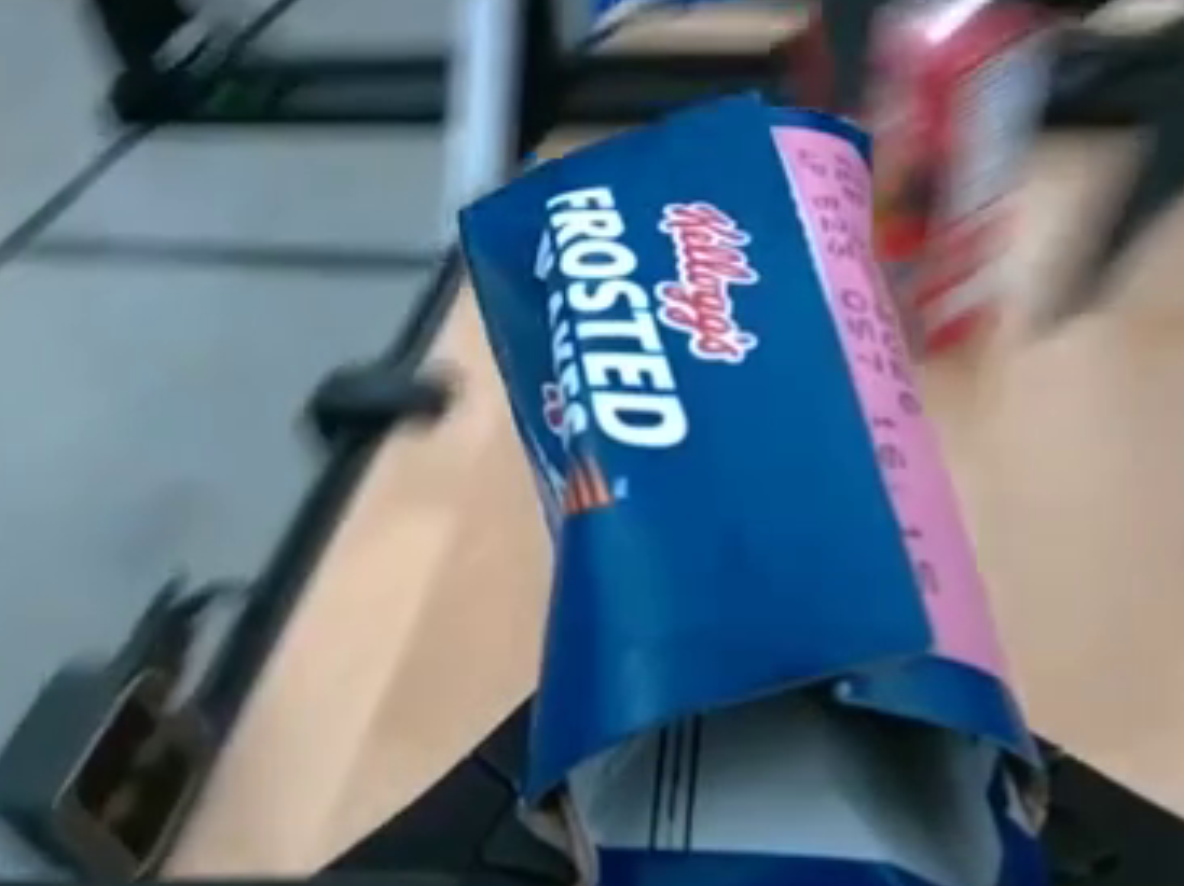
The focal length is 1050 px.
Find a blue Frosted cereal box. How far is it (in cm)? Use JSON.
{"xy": [784, 787], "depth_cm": 7.0}
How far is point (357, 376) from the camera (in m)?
0.434
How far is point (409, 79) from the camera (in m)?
0.617
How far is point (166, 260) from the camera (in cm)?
214.9
